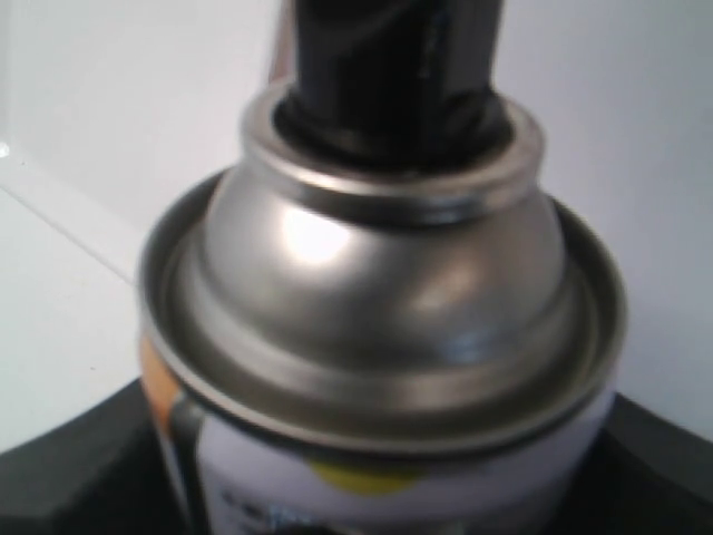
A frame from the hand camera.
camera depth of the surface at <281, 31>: 7.1 in
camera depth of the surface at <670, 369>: 5.4 in
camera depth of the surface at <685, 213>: 5.1 in
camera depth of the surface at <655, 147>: 5.1 in
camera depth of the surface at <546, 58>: 5.5 in
